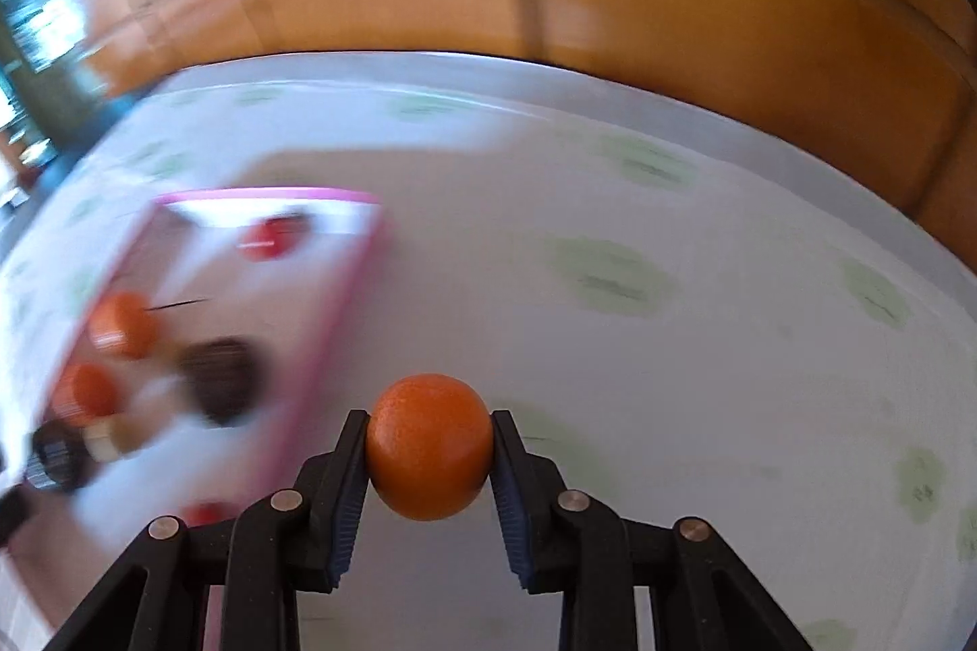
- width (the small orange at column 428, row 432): 1.3 inches
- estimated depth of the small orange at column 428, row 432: 3.8 inches
